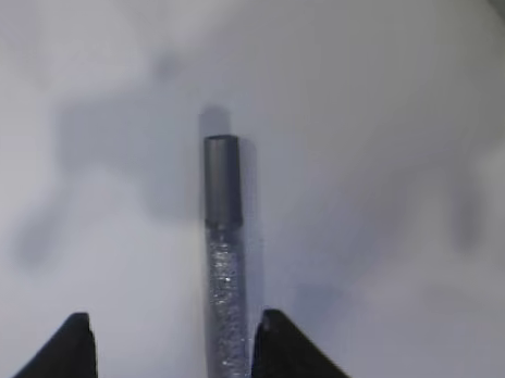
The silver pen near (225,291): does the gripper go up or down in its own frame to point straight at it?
Down.
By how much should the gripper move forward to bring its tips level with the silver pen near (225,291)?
2.6 in.
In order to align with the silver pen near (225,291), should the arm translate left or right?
Right.
